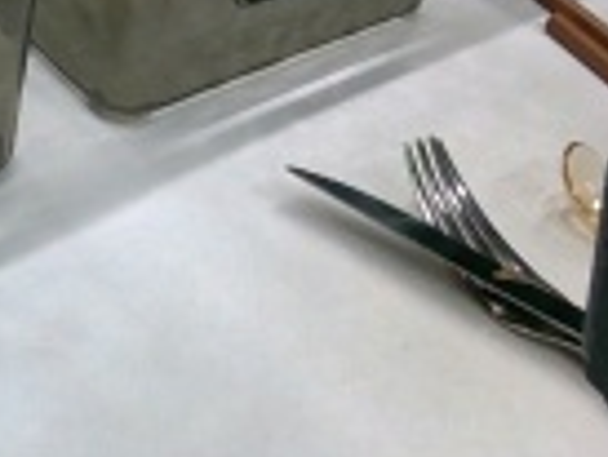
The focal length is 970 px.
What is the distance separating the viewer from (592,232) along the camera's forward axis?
0.953 feet

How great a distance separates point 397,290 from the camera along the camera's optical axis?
0.25m

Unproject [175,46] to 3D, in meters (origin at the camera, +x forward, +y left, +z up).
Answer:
(0.256, 0.035, 0.049)

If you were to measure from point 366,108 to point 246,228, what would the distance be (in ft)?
0.24

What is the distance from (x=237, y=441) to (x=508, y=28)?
0.23 meters

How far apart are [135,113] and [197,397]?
3.62 inches

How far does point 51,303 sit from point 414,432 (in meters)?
0.09

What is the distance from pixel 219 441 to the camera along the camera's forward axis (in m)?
0.20

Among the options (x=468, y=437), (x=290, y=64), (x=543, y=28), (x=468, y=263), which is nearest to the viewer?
(x=468, y=437)

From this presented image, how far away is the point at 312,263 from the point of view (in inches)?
9.72

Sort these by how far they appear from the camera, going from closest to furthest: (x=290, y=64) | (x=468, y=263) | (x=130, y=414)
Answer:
(x=130, y=414) → (x=468, y=263) → (x=290, y=64)

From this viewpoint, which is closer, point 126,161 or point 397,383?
point 397,383

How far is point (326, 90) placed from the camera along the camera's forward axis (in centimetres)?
30.4

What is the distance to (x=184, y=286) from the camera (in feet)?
0.75

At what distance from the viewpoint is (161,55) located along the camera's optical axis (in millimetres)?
254

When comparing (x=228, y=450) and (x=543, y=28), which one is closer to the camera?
(x=228, y=450)

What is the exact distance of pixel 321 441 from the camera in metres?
0.21

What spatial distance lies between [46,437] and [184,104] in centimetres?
11.8

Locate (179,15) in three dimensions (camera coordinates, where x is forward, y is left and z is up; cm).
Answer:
(24.7, 3.3, 5.6)

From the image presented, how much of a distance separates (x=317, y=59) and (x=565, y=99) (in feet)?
0.30

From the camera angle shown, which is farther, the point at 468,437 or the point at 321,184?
the point at 321,184

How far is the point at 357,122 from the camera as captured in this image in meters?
0.30

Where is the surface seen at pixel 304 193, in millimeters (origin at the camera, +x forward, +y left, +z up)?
(266, 1, 10)
